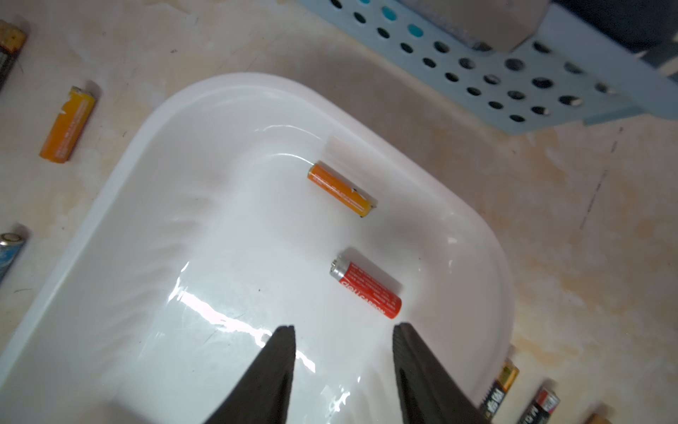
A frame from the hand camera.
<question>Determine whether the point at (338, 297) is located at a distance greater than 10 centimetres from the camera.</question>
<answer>yes</answer>
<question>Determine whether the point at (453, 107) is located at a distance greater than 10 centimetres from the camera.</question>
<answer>yes</answer>
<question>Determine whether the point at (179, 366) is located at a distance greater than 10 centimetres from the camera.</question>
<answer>yes</answer>
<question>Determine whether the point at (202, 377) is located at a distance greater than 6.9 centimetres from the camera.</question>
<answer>yes</answer>
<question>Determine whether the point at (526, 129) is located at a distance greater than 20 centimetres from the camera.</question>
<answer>no</answer>
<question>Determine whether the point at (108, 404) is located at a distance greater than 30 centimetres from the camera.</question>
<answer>no</answer>
